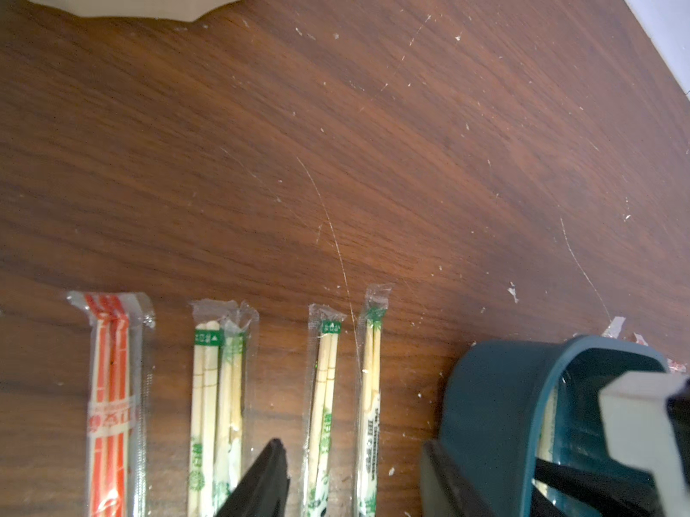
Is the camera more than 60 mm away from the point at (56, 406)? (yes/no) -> yes
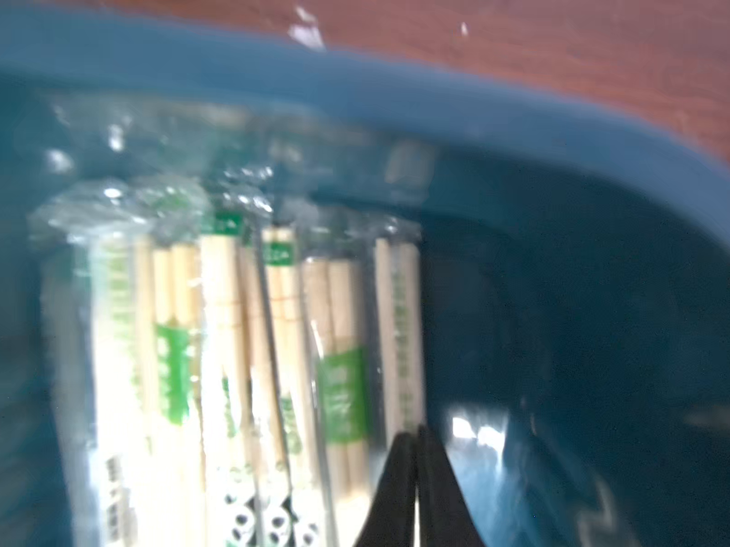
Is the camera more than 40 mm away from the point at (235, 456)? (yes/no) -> yes
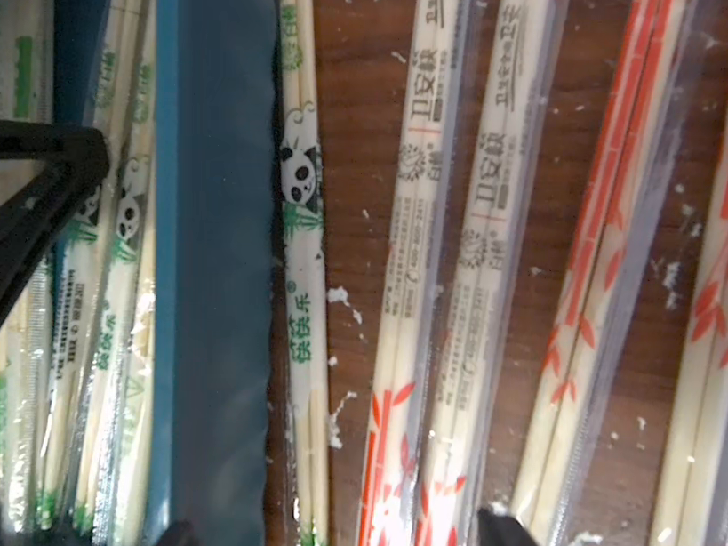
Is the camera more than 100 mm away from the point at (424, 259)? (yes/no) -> yes
